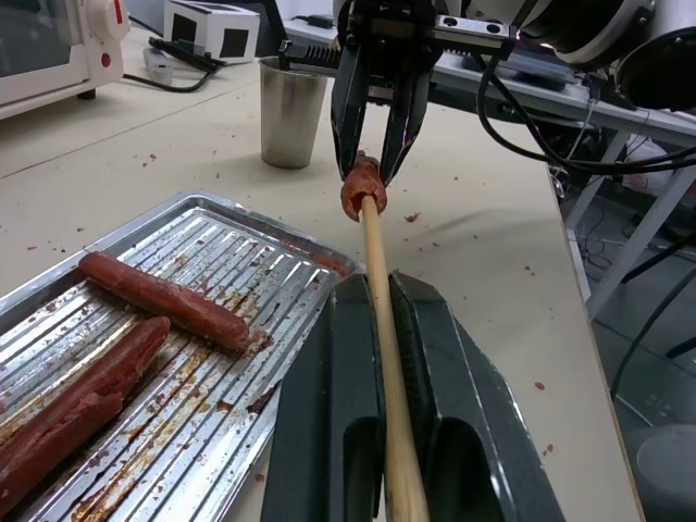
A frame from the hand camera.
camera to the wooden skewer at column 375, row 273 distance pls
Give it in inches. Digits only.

4.0

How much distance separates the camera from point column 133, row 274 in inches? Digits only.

8.4

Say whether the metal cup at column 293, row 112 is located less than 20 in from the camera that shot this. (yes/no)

Yes.

